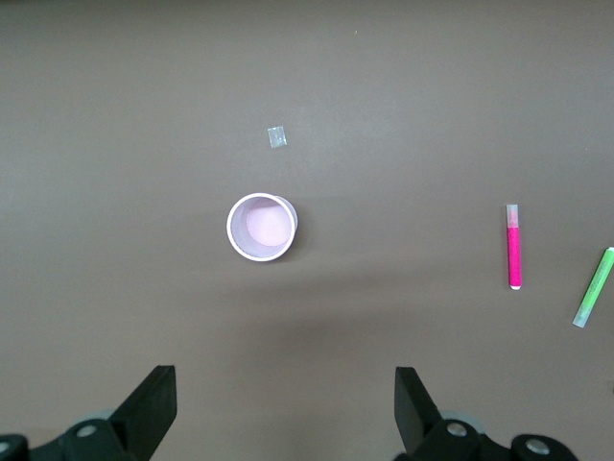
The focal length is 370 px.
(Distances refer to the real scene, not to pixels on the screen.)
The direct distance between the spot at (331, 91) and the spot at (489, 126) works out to 24 cm.
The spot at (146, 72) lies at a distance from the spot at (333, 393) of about 59 cm.
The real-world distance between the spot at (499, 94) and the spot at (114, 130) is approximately 59 cm.
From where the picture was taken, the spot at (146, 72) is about 57 cm away.
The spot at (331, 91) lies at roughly 56 cm from the camera.
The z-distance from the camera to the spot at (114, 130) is 58 cm.
